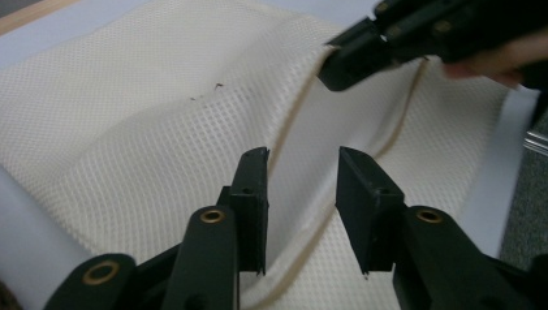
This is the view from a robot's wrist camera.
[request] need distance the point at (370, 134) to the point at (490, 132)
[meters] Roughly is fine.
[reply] 0.09 metres.
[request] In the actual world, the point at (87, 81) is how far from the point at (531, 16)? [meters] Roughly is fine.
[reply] 0.31 metres.
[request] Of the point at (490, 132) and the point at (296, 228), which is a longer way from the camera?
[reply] The point at (490, 132).
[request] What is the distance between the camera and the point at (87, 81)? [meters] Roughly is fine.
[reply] 0.25 metres.
